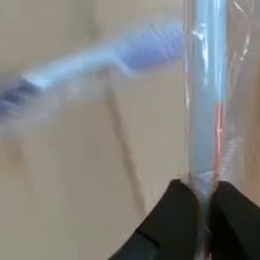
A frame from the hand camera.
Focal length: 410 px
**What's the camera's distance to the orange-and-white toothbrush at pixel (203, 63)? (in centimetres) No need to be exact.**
17cm

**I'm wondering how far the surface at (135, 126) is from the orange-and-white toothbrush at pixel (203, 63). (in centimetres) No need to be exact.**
4cm

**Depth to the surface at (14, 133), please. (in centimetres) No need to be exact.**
17cm

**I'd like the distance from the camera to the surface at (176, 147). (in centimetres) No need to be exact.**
18cm

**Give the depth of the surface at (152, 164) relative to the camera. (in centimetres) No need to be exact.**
18cm

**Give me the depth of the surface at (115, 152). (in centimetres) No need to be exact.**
18cm

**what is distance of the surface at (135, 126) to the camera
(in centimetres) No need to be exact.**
18cm

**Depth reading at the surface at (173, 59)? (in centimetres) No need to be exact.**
18cm

